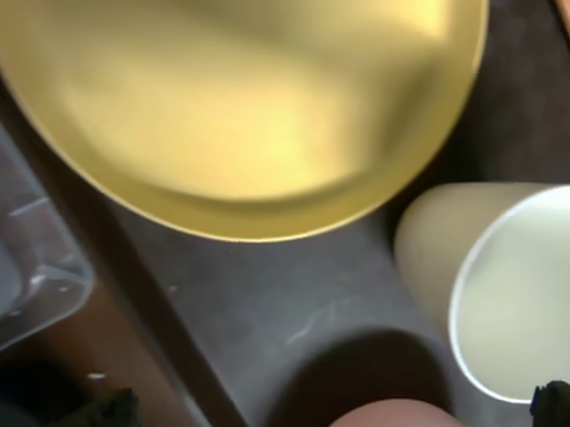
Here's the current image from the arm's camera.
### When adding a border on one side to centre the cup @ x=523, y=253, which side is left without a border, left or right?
left

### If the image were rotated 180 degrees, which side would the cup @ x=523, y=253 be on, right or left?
left

